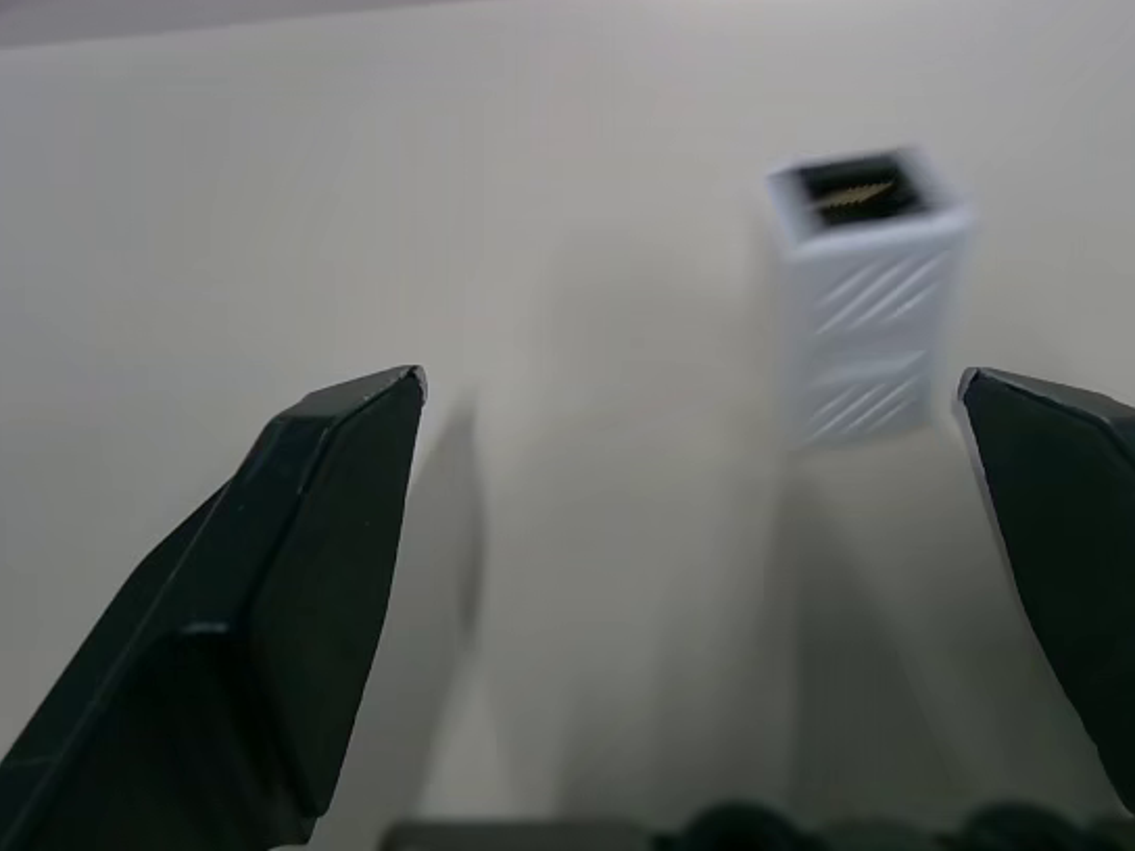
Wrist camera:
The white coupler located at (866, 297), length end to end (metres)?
Approx. 0.038m
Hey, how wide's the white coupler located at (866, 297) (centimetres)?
Approx. 2.0cm
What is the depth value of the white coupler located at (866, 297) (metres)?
Approx. 0.099m
